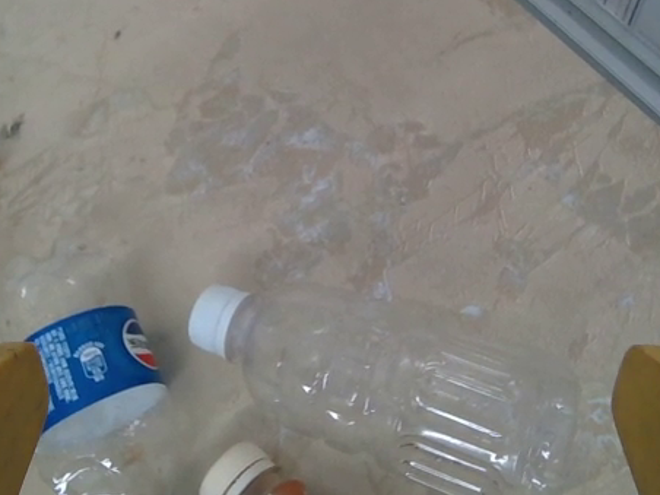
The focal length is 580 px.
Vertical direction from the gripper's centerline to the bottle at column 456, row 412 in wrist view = down
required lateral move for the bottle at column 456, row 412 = right
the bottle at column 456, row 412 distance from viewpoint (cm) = 21.1
